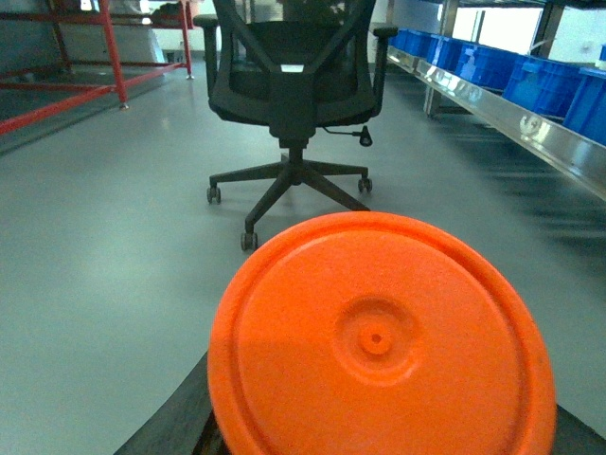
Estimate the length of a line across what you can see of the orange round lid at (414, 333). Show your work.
Actual size ~ 5.5 cm
Opposite edges: (211, 333), (539, 333)
Apparent size = 539 - 211 = 328 px
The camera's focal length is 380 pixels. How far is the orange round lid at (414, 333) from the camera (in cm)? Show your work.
Depth = focal length * actual size / apparent size = 380 * 5.5 / 328 = 6.4 cm
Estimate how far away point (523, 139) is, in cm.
122.8
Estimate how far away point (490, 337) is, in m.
0.06
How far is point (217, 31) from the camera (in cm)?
128.2
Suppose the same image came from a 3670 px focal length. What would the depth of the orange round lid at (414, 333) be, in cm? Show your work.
Depth = focal length * actual size / apparent size = 3670 * 5.5 / 328 = 61.5 cm
